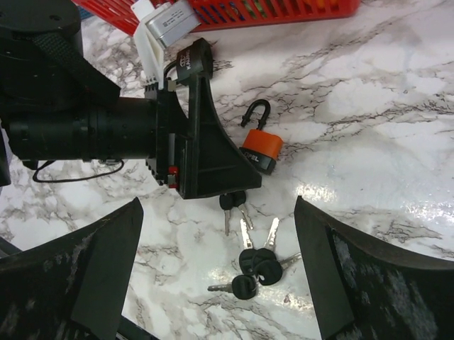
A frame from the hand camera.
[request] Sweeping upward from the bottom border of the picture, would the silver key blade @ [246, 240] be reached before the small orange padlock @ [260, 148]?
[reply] yes
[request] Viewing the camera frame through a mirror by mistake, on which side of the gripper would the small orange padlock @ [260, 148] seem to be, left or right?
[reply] left
